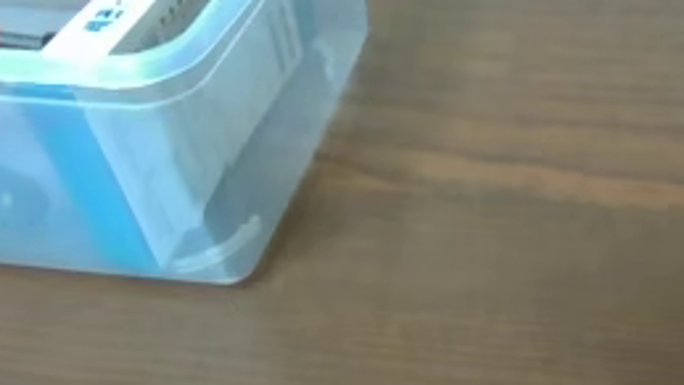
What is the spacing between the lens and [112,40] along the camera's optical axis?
285mm

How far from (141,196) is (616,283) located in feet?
0.503

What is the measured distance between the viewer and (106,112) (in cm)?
25.6

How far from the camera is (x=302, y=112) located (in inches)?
13.37

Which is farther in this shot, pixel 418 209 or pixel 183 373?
pixel 418 209

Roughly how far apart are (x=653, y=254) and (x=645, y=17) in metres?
0.155

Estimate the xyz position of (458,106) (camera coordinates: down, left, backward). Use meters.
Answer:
(-0.036, -0.050, -0.364)

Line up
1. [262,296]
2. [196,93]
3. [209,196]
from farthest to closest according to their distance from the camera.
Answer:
[262,296]
[209,196]
[196,93]

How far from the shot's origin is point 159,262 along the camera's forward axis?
1.000 ft

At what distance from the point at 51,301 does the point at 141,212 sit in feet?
0.186

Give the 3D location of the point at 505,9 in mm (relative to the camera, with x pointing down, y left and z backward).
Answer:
(-88, -79, -415)

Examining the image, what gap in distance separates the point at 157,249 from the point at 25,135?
0.171ft

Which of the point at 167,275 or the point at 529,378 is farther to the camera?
the point at 167,275

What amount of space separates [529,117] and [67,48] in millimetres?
170

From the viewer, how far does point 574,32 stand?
0.392m

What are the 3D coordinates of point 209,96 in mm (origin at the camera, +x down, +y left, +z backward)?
(-27, 36, -264)

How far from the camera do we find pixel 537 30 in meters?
0.398

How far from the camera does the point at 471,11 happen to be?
417 mm

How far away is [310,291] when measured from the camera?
0.299m

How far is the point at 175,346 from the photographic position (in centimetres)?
29.2

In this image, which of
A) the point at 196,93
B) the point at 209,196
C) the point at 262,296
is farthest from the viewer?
the point at 262,296

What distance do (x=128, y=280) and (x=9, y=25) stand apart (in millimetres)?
199

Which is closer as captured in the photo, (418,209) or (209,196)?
(209,196)
